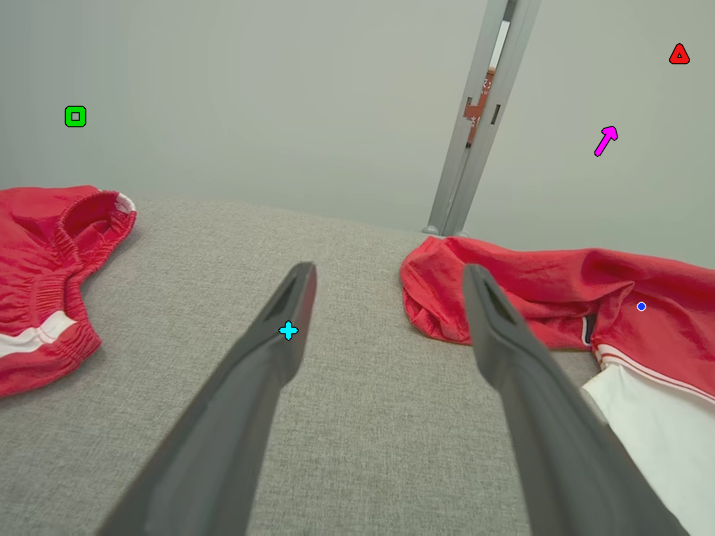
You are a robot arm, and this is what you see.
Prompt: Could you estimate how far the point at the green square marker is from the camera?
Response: 693 mm.

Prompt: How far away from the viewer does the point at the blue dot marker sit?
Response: 279 mm.

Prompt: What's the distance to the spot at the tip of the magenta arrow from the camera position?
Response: 635 mm.

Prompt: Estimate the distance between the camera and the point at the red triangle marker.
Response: 561 mm.

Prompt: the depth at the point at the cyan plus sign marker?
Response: 80 mm.

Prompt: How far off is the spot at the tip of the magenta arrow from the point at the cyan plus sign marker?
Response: 786 mm.

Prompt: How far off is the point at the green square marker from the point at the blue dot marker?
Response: 932 mm.

